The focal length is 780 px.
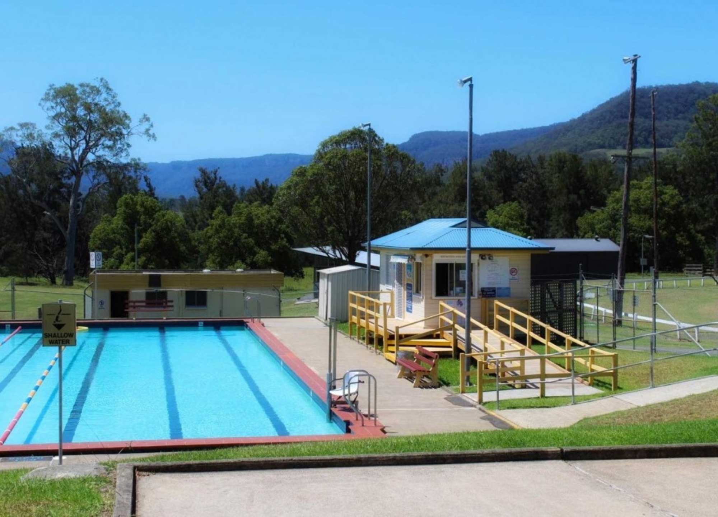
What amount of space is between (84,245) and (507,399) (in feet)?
199

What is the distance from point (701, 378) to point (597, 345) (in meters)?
2.09

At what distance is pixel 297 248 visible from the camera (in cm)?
5566

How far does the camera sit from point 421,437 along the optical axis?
1104cm

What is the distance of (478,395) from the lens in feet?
50.5

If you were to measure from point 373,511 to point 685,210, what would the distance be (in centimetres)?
6588

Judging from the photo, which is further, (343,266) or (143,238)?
(143,238)

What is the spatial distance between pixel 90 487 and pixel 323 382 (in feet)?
34.9

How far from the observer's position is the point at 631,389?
1661 cm

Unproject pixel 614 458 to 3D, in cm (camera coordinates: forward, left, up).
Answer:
(937, -308, -241)

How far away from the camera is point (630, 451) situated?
9.38 metres

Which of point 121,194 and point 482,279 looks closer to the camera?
point 482,279

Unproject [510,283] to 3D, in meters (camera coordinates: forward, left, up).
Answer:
(23.72, -4.62, -0.76)

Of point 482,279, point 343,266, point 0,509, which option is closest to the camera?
point 0,509

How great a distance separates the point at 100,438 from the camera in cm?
1438

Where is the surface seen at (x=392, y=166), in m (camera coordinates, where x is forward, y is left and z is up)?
(44.44, -1.92, 5.25)

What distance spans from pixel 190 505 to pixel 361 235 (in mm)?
38093

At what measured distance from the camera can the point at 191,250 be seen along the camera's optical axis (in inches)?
2292

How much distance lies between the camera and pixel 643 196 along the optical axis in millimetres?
63531

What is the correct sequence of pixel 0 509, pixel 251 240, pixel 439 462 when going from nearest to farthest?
1. pixel 0 509
2. pixel 439 462
3. pixel 251 240

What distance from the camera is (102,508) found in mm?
7098

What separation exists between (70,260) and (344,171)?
76.7 ft

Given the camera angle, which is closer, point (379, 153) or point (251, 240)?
point (379, 153)
